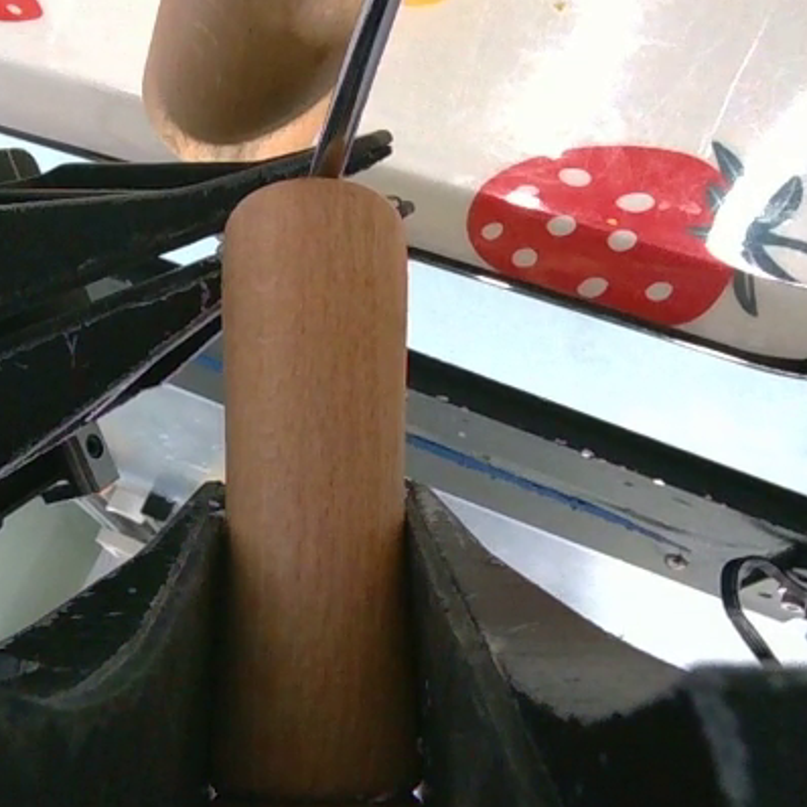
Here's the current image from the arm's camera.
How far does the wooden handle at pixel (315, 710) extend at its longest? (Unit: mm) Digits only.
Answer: 83
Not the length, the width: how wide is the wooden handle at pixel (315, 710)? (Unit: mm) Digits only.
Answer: 24
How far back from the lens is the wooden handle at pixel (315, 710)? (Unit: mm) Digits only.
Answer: 110
